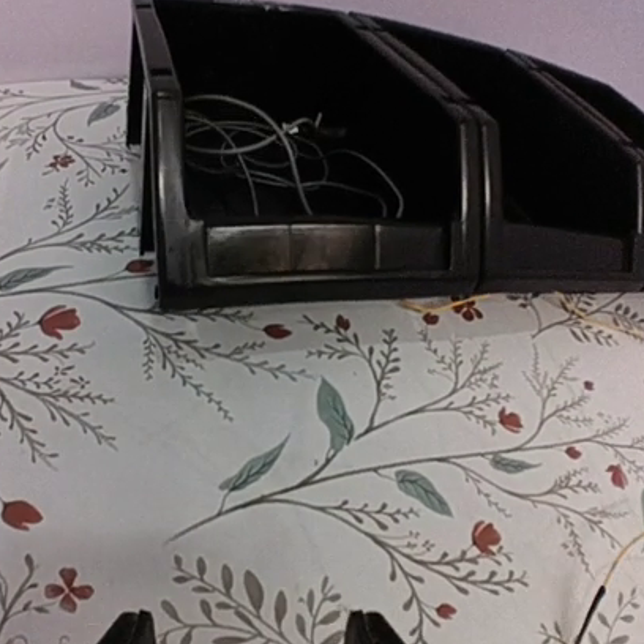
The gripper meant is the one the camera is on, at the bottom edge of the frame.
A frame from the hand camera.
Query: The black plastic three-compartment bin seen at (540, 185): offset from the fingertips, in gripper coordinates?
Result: 172 mm to the right / 64 mm up / 233 mm forward
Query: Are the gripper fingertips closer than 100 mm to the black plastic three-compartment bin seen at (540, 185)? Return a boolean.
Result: false
